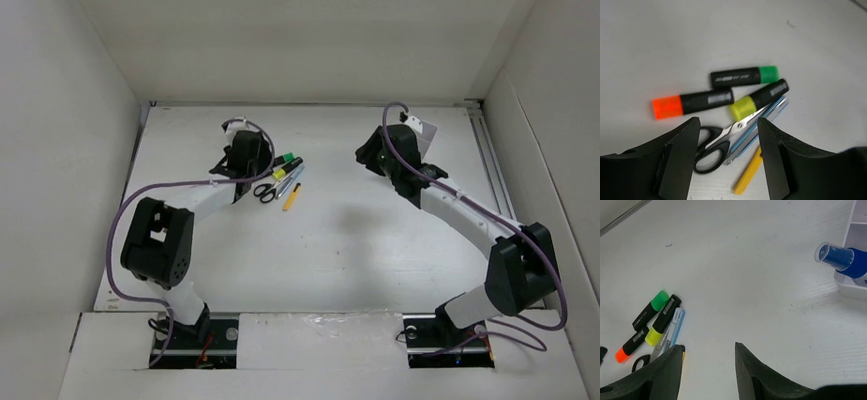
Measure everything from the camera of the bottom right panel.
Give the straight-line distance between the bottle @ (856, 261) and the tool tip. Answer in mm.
139 millimeters.
